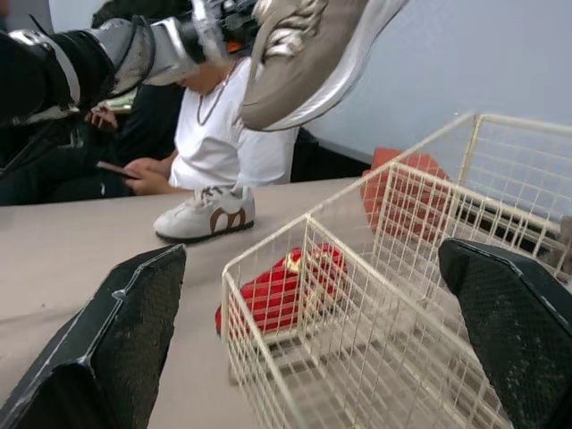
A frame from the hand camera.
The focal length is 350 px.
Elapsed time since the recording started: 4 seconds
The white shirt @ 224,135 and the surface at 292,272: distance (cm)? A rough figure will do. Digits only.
64

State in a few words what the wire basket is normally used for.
holding or storing items

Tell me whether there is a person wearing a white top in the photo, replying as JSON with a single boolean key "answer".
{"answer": true}

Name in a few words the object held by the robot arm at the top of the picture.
a grey-brown sneaker

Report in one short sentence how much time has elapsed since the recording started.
4 seconds have elapsed since the recording started.

